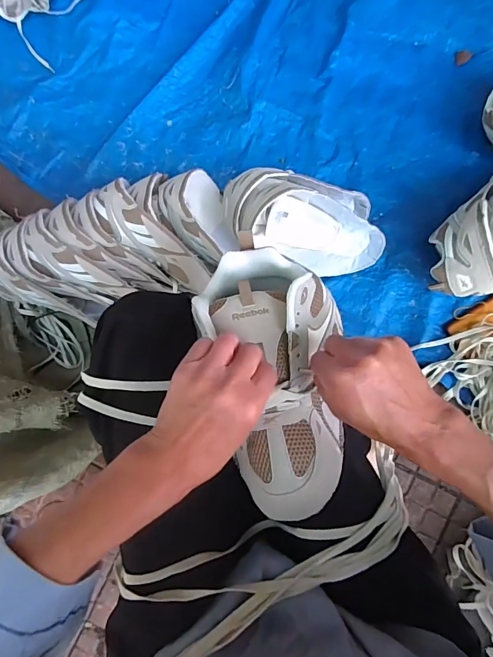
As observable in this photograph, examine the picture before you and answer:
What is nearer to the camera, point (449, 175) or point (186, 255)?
point (186, 255)

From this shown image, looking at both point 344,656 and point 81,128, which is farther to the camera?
point 81,128

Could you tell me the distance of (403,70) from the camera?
0.74 metres

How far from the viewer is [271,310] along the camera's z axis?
360 millimetres

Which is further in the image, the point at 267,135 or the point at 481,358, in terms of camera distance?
the point at 267,135

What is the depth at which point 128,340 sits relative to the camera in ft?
1.16

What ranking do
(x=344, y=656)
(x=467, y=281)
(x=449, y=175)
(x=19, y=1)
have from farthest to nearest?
(x=19, y=1) → (x=449, y=175) → (x=467, y=281) → (x=344, y=656)

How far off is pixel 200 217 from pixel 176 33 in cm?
40.8

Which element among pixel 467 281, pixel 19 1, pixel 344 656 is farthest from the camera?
pixel 19 1

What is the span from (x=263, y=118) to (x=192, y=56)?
196 millimetres

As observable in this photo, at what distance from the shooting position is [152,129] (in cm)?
78.1

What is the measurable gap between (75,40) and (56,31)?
4.7 cm

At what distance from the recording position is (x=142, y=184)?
63.9 centimetres

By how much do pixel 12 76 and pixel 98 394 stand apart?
80.5 cm

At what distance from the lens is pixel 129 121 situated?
773mm

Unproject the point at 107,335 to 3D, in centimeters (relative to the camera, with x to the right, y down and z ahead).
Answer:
(-13.0, 0.6, 36.2)

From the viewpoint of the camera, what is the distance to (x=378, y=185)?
726mm

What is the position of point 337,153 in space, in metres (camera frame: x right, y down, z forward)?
(0.176, -0.339, 0.750)

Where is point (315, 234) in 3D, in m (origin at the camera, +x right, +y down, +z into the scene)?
(0.127, -0.175, 0.718)

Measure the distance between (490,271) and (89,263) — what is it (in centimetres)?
62.3

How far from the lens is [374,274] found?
710 millimetres

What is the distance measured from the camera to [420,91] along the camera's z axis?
2.408ft

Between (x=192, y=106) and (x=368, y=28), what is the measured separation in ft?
1.22
